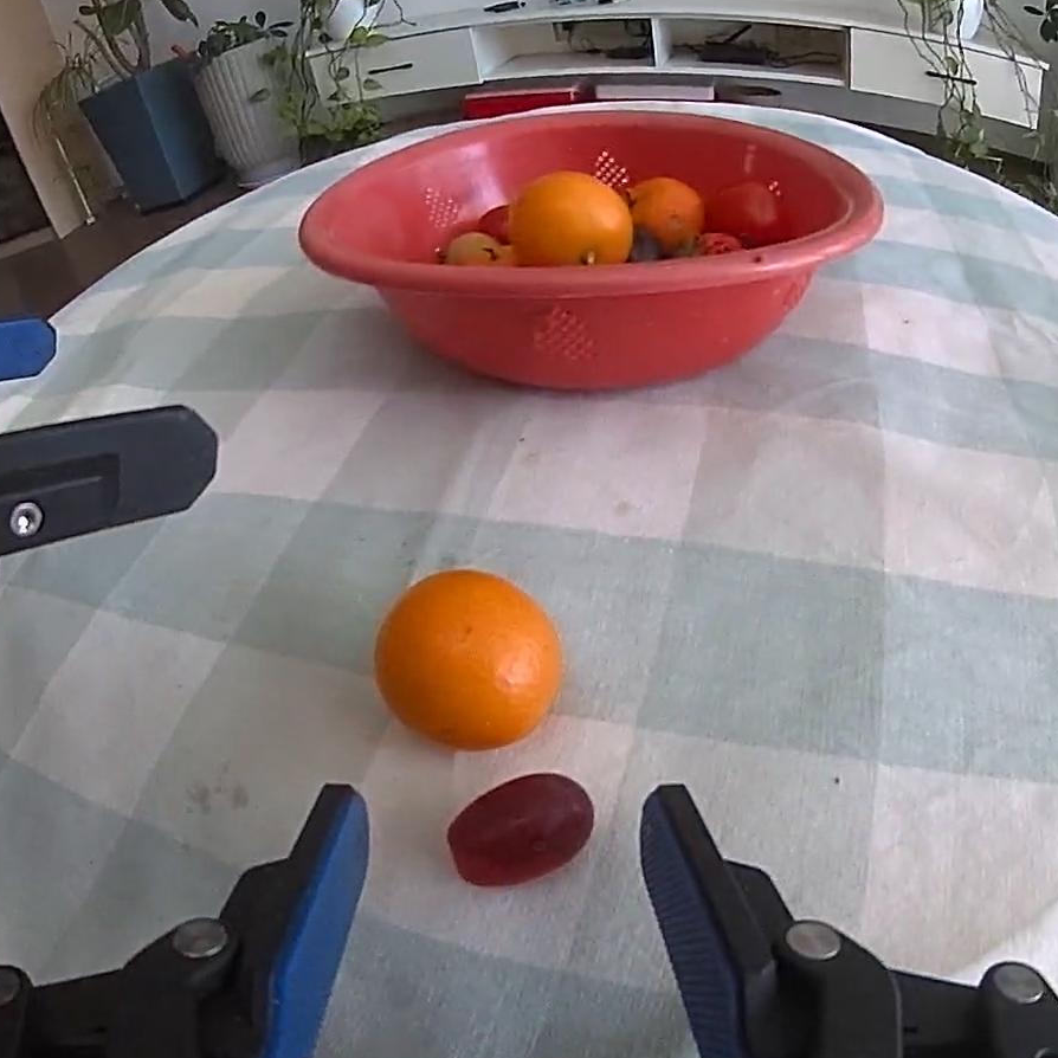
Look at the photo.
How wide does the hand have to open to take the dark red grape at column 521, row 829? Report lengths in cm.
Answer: 1.9 cm.
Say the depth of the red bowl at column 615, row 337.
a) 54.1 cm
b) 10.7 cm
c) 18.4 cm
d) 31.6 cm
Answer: c
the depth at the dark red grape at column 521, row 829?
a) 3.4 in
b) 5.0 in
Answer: b
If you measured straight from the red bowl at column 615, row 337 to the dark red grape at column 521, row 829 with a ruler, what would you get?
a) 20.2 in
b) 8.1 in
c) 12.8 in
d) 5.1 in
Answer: d
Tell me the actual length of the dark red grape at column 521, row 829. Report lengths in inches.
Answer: 1.1 in.
